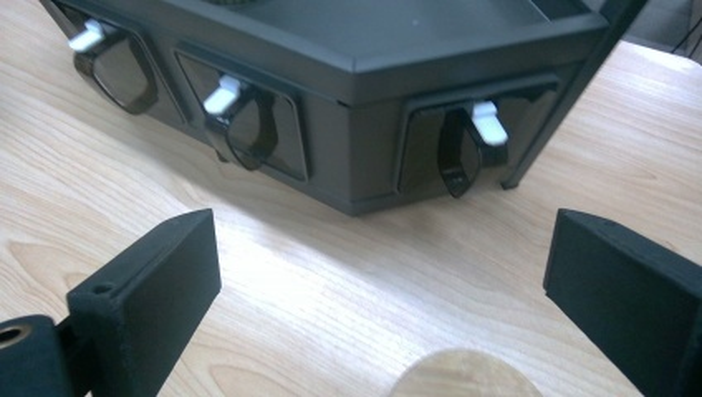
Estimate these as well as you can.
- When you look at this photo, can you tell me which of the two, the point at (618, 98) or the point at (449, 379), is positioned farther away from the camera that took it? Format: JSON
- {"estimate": "point at (618, 98)"}
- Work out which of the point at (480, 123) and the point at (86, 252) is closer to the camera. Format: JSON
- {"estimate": "point at (480, 123)"}
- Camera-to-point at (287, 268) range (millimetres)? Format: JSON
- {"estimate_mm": 237}
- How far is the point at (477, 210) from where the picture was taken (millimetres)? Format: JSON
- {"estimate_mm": 265}
